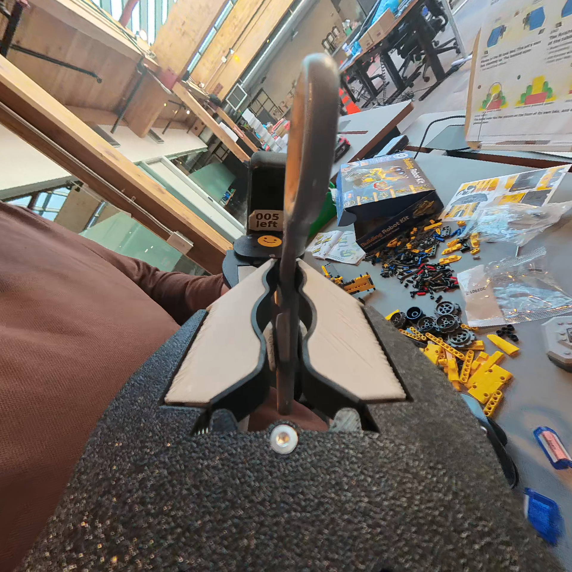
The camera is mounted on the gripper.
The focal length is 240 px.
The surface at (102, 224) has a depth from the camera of 9.1 ft.
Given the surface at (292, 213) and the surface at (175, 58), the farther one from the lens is the surface at (175, 58).
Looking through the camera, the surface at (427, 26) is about 8.8 ft away.
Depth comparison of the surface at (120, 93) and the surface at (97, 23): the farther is the surface at (120, 93).
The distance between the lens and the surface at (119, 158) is 3.9 ft.
